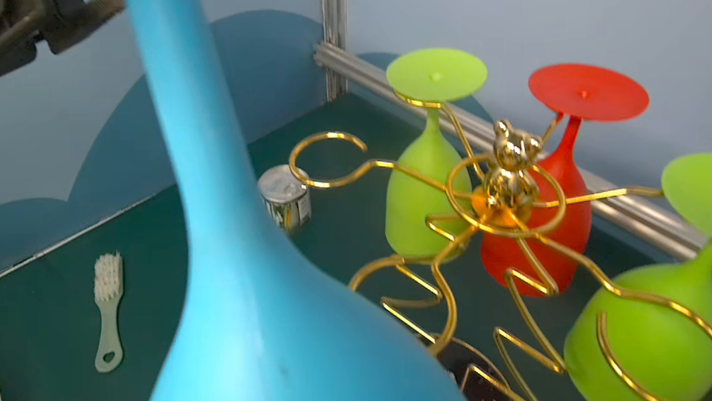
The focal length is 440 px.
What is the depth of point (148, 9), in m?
0.06
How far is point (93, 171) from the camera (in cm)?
71.1
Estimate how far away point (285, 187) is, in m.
0.63
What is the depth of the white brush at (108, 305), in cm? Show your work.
True span ≈ 15.8 cm
Edge pixels: (108, 254), (108, 371)
Apparent span = 371 − 254 = 117 px
Depth = focal length × true span / apparent span = 440 × 15.8 / 117 = 59.4 cm
